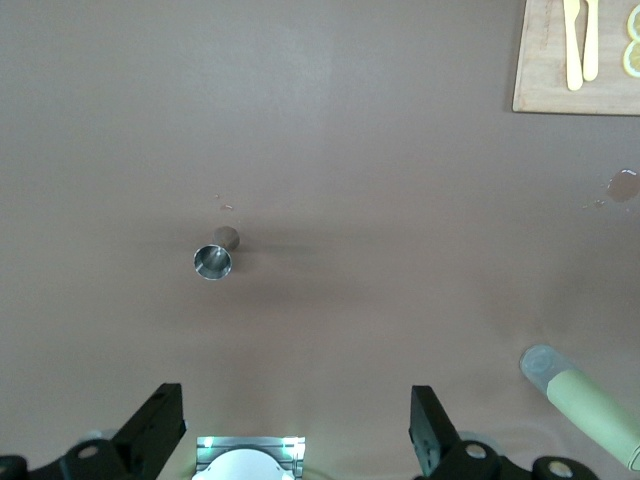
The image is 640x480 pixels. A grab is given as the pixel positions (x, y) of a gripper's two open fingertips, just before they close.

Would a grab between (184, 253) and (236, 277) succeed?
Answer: Yes

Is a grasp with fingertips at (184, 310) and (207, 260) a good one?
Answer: No

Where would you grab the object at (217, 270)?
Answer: [[185, 253], [242, 271]]

